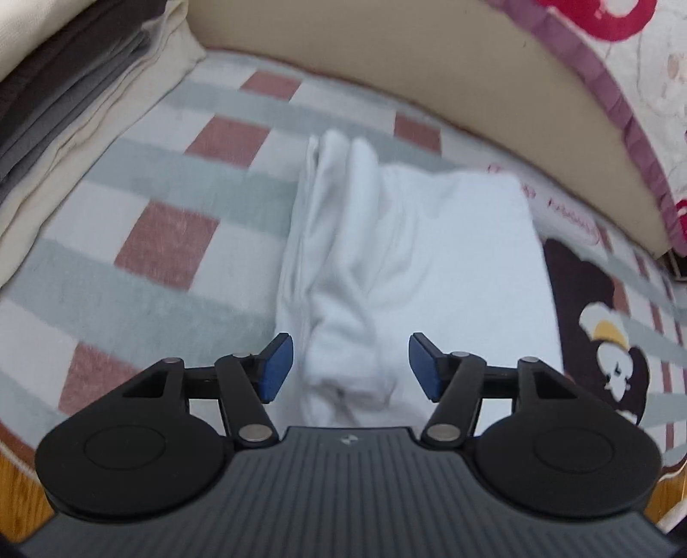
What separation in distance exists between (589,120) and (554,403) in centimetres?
53.5

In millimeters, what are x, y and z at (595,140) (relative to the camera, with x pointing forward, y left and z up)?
(383, -418, 236)

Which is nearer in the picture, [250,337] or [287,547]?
[287,547]

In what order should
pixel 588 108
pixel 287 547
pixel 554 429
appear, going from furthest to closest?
pixel 588 108
pixel 554 429
pixel 287 547

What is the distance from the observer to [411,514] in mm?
42

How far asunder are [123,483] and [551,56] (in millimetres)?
575

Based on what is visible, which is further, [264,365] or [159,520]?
[264,365]

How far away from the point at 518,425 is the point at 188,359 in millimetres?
193

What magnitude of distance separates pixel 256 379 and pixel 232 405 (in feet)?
0.093

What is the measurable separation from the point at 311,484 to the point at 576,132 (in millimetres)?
583

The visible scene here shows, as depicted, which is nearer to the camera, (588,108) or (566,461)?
(566,461)

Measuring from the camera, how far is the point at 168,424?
0.060m

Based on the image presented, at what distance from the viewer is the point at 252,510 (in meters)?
0.042

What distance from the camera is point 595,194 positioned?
471 millimetres

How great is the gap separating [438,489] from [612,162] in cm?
63.0

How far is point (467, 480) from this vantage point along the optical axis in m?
0.048

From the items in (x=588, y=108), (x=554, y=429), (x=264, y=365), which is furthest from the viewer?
(x=588, y=108)

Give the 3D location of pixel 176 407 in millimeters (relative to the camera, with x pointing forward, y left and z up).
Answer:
(67, 42, -31)

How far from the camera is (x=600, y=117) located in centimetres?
35.0

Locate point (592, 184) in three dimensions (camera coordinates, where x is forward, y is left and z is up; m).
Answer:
(0.455, -0.460, 0.181)

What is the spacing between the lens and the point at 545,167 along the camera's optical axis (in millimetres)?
474

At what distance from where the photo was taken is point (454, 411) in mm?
71

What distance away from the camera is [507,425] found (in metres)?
0.062
